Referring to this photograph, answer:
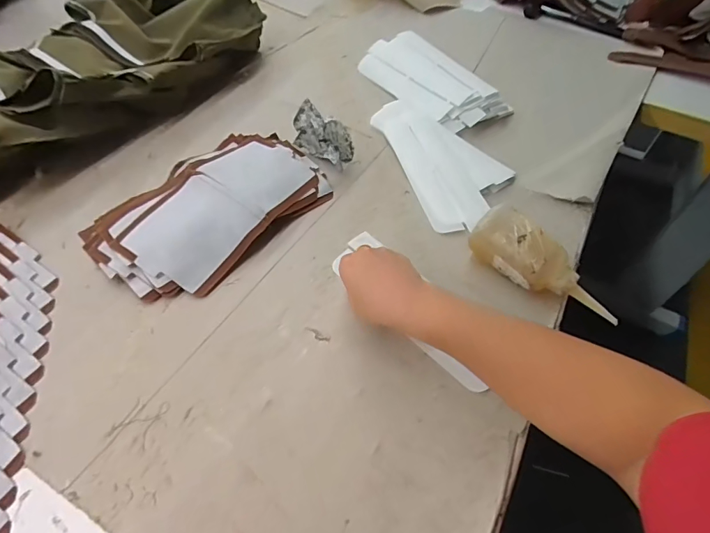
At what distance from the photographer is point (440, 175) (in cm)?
58.8

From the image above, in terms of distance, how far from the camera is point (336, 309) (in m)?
0.458

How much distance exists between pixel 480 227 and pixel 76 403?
0.436 meters

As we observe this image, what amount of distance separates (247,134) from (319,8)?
0.423 metres

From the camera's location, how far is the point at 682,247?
1.219 meters

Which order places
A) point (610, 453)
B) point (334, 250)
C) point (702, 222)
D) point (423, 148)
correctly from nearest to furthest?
point (610, 453)
point (334, 250)
point (423, 148)
point (702, 222)

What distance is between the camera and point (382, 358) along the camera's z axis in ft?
1.393

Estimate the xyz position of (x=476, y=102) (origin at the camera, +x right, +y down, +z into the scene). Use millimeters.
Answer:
(186, -252, 664)

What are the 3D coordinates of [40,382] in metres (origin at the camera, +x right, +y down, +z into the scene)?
(-0.297, 0.109, 0.407)

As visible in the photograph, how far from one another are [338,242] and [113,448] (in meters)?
0.306

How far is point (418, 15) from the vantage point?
3.032 feet

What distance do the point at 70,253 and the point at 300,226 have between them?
0.867ft

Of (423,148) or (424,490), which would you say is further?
(423,148)

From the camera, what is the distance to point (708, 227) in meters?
1.151

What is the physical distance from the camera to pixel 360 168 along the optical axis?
1.983 feet

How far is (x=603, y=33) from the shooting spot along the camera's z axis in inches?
35.02

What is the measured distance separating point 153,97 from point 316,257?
360 mm

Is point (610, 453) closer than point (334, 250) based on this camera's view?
Yes

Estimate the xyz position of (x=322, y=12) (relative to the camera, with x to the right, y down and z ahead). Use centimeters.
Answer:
(-6.7, -52.8, 89.7)

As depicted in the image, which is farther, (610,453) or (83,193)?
(83,193)

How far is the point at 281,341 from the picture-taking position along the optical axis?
434 mm

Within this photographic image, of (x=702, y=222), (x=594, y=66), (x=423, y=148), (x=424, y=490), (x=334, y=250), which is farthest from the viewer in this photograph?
(x=702, y=222)

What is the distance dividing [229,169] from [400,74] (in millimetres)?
364
